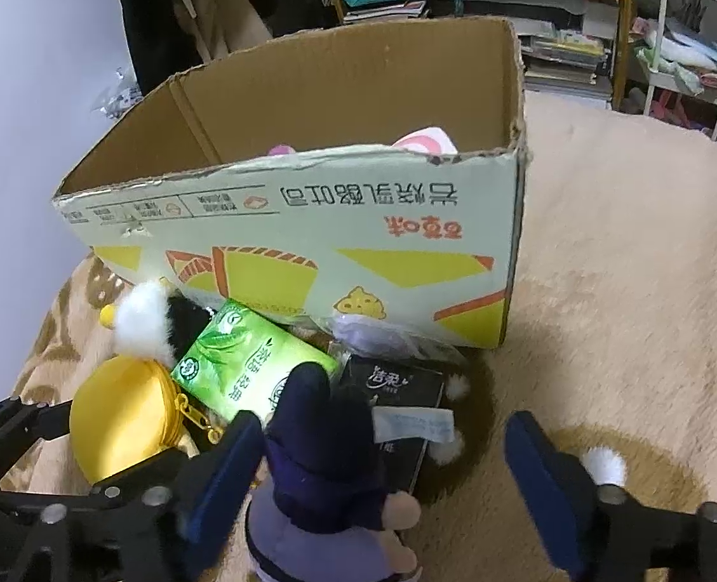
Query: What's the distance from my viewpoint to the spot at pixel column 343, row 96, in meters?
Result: About 0.237m
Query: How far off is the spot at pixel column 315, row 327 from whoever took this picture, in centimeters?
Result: About 20.3cm
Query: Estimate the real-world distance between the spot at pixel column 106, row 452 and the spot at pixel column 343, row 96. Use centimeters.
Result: About 25.2cm
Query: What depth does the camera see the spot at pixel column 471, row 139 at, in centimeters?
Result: About 23.6cm
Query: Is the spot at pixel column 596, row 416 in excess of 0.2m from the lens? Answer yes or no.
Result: No
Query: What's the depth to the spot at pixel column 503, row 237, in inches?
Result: About 4.6in
